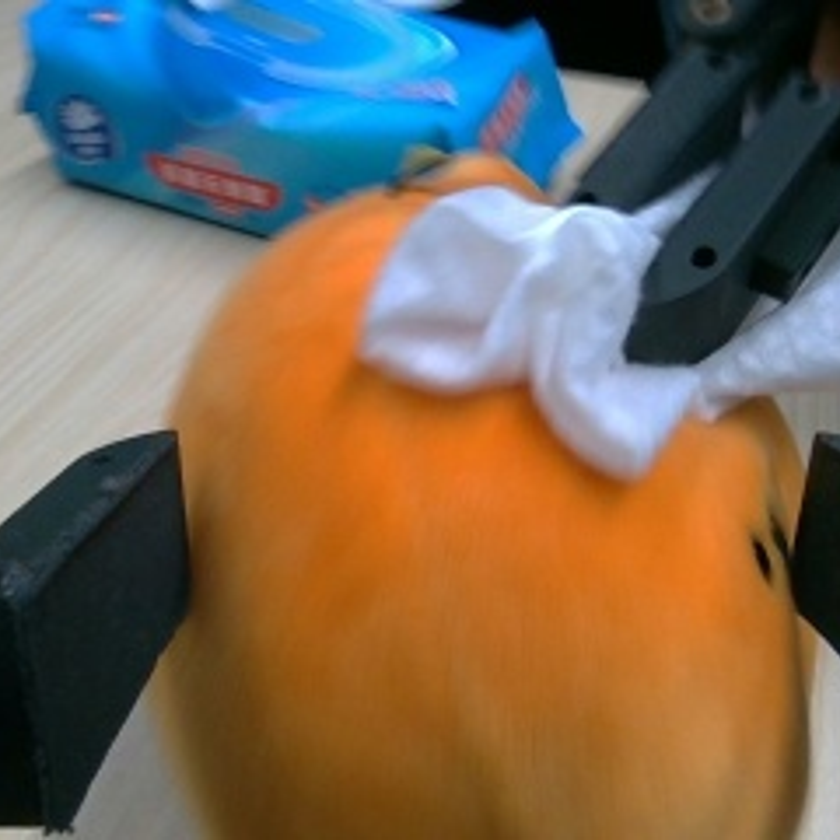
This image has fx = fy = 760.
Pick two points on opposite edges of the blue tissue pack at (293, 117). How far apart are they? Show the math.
Real size ≈ 22.4 cm
Opposite edges: (33, 117), (568, 117)
Size in the image = 568 − 33 = 535 px
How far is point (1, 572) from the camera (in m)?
0.063
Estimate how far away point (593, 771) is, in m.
0.082
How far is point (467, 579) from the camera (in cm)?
8.7
